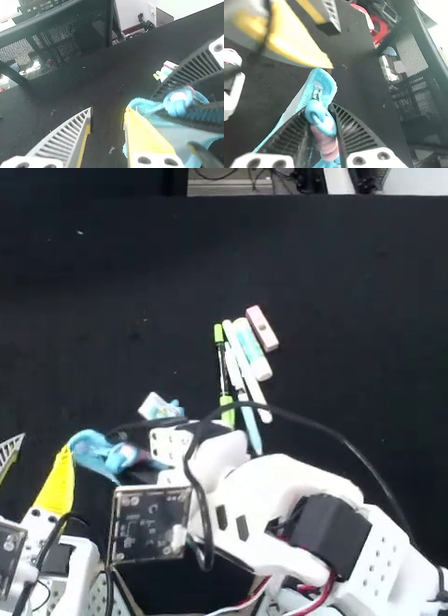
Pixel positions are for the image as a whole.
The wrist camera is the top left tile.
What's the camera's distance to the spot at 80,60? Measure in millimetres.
~606 millimetres.
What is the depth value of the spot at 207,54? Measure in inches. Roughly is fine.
~5 inches.
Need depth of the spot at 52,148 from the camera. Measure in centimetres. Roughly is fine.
~8 centimetres.
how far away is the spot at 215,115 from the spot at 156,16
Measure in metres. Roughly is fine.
~1.36 metres.
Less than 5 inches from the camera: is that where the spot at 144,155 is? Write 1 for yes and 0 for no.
1
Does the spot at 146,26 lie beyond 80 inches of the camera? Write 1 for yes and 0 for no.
0
